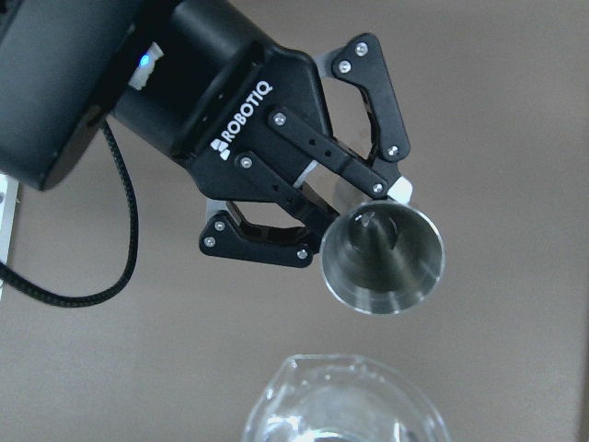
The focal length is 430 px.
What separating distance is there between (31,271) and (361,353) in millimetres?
345

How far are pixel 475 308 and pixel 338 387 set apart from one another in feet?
0.46

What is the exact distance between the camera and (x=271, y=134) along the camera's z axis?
192 mm

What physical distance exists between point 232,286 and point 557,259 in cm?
28.9

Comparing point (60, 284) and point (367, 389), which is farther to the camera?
point (60, 284)

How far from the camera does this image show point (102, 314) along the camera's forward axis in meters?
0.42

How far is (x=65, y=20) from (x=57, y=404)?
432 millimetres

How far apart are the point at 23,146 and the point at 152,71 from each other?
6.4 centimetres

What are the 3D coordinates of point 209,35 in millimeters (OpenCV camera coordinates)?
(-34, -72, 166)

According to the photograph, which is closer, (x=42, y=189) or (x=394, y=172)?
(x=42, y=189)

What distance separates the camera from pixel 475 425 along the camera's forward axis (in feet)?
1.19

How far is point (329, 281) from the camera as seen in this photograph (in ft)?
0.55

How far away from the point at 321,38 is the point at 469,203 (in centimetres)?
21.2

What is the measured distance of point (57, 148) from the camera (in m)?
0.12

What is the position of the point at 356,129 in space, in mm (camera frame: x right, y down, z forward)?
(58, -85, 403)

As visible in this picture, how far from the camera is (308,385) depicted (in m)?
0.39

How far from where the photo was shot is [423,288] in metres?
0.17

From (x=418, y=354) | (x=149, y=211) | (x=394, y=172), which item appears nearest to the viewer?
(x=394, y=172)

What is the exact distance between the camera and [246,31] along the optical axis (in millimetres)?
175

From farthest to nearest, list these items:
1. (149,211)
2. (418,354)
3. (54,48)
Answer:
1. (149,211)
2. (418,354)
3. (54,48)

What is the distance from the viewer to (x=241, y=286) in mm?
406

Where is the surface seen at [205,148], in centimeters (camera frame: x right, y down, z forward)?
(-4.1, -3.2, 19.4)

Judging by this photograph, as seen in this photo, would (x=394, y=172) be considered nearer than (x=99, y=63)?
No
